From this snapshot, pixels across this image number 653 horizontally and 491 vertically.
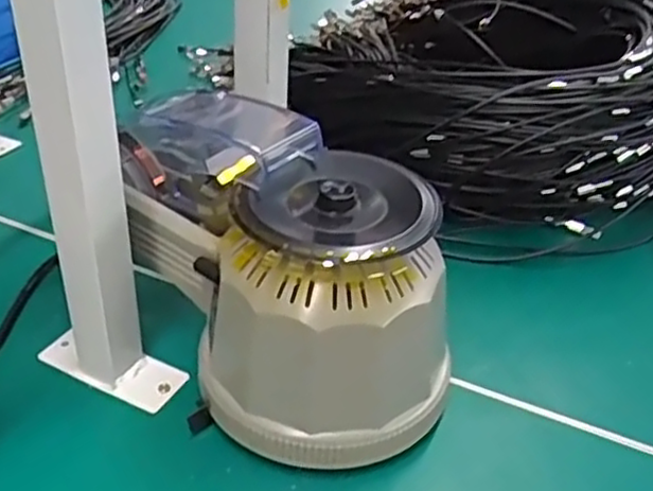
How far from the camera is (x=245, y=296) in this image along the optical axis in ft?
1.337

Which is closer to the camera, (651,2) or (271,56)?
(271,56)

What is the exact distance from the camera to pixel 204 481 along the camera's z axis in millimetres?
436

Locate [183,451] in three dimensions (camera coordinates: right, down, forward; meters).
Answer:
(-0.086, 0.125, 0.451)

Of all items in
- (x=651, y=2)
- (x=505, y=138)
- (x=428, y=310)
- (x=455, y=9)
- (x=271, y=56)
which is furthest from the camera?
(x=455, y=9)

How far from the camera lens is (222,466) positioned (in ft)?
1.457

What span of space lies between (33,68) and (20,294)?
0.231m

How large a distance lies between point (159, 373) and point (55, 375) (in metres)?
0.067

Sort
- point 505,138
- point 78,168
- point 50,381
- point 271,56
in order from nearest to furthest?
point 78,168, point 50,381, point 271,56, point 505,138

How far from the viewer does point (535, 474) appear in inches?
17.81

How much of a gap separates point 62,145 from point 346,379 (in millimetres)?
196

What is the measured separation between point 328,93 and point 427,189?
308 millimetres

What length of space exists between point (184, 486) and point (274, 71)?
11.66 inches

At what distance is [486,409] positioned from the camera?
0.489 metres

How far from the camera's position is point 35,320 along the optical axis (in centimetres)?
53.0

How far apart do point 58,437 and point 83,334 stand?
0.064 metres

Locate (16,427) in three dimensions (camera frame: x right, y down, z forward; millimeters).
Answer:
(-190, 112, 457)

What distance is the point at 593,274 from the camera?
0.637 metres

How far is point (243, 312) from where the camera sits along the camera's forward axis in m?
0.412

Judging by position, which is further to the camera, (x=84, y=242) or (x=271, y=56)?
(x=271, y=56)

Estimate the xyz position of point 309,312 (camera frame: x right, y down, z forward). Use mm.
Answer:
(-9, 35, 393)

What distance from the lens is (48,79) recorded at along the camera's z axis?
0.368m
